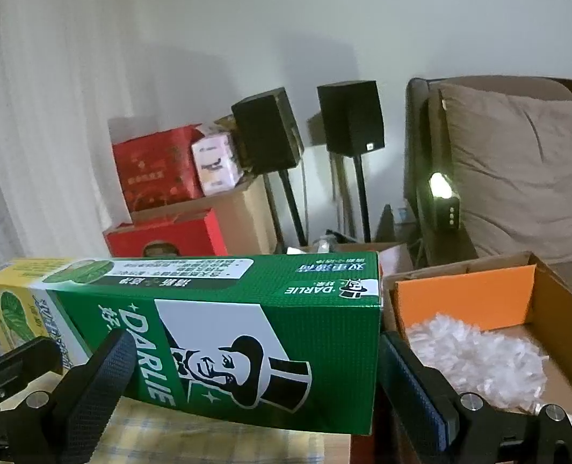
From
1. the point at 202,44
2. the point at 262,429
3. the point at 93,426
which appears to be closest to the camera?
the point at 93,426

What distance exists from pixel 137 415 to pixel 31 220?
488 mm

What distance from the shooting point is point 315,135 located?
1.162 meters

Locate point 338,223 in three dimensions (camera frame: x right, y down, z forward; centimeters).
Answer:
(20.2, -3.1, 127.5)

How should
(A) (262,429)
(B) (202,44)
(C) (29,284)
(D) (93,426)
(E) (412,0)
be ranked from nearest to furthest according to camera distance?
(D) (93,426) < (C) (29,284) < (A) (262,429) < (E) (412,0) < (B) (202,44)

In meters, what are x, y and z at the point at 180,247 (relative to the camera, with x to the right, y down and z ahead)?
(-0.278, 0.041, 0.844)

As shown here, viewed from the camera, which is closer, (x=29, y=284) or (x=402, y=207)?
(x=29, y=284)

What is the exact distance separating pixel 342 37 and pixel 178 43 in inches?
24.40

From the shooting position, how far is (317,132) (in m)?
1.157

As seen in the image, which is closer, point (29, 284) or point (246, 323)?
point (246, 323)

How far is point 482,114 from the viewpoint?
0.775 m

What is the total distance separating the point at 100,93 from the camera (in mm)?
810

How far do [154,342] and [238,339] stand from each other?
33 mm

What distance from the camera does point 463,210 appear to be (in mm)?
798

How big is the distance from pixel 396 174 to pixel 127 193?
0.913m

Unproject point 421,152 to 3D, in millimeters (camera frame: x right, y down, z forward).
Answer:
(464, -270, 1042)

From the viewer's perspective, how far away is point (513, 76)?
2.675 feet

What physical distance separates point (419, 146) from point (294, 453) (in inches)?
40.27

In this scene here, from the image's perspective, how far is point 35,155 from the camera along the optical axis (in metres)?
0.565

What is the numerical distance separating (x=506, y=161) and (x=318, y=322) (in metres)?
0.917

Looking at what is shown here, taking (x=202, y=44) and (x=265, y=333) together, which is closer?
(x=265, y=333)

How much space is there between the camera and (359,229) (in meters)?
1.269

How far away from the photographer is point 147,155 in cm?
84.0
